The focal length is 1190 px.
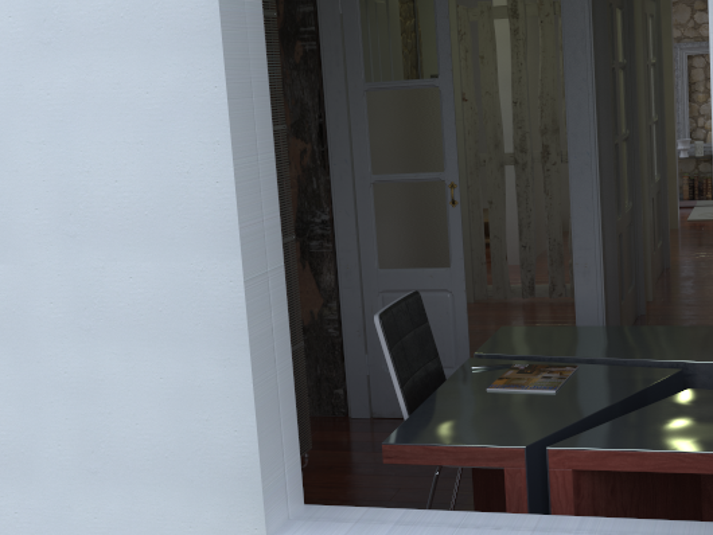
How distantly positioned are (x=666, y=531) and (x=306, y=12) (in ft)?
12.3

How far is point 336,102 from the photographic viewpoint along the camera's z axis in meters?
5.59

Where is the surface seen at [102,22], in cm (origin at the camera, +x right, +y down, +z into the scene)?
(-57, -55, 271)

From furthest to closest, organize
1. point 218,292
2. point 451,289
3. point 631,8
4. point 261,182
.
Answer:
point 631,8
point 451,289
point 218,292
point 261,182

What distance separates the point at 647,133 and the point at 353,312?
3.20 m

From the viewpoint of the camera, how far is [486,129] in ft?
27.2

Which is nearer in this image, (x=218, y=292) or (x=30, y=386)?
(x=218, y=292)

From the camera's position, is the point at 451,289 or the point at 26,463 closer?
the point at 26,463

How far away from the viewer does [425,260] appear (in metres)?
5.60

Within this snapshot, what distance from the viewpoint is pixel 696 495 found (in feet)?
11.4

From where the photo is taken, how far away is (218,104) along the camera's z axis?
2645 mm

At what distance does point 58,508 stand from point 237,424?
1.80 ft

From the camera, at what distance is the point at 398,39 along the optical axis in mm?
5463

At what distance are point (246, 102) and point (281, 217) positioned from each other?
1.75 meters

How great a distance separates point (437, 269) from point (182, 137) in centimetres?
301

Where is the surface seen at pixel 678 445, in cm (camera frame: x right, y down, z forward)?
(82, 46, 300)

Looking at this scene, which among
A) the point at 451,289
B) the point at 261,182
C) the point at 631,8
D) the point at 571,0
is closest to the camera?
the point at 261,182

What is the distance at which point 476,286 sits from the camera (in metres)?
8.51

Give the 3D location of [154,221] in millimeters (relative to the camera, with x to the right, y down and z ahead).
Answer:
(-459, -106, 2749)

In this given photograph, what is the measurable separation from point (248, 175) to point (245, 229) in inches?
4.5

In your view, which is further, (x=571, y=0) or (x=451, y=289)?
(x=451, y=289)

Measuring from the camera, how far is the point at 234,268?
106 inches

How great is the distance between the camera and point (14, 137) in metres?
2.84
